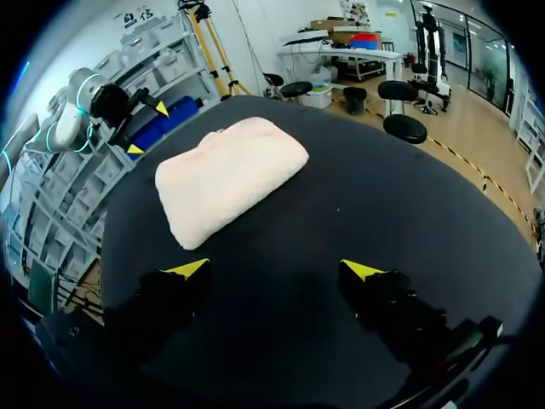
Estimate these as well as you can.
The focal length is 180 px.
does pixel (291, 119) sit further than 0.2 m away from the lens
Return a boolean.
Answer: True
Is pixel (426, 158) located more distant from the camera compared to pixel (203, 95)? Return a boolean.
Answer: False
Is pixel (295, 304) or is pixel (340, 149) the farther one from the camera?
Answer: pixel (340, 149)
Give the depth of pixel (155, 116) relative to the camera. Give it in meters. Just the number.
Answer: 1.625
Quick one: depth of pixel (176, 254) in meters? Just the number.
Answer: 0.234
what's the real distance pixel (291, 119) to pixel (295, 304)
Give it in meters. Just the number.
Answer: 0.355
